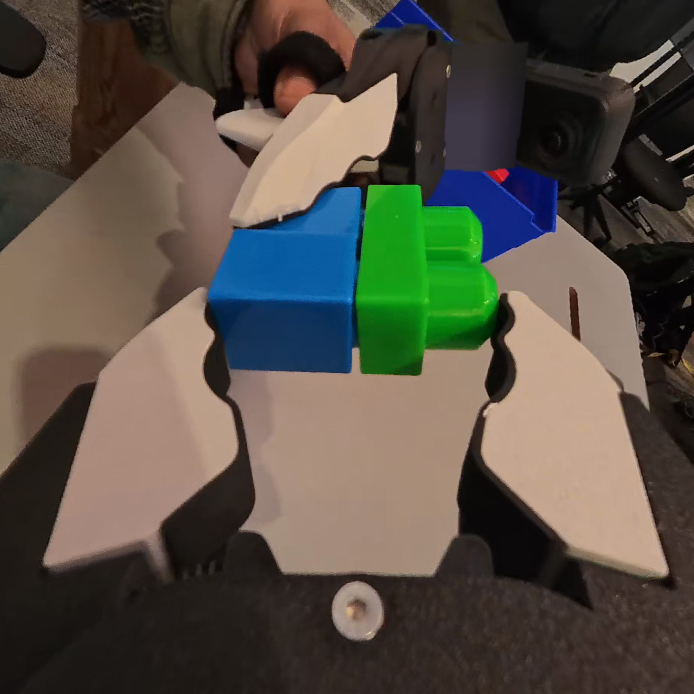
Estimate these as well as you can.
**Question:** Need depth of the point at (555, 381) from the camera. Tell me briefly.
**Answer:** About 0.088 metres from the camera.

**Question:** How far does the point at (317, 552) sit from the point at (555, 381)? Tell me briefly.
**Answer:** Close to 0.275 metres.

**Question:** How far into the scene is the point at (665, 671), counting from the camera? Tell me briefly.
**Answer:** About 0.049 metres.

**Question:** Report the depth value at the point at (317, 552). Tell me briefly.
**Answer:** Roughly 0.316 metres from the viewpoint.

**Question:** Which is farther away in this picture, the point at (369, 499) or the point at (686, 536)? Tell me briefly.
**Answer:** The point at (369, 499), it's more distant.

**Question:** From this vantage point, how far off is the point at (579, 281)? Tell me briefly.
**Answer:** 0.675 metres from the camera.

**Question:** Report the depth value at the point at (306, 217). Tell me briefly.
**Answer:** Somewhere near 0.134 metres.

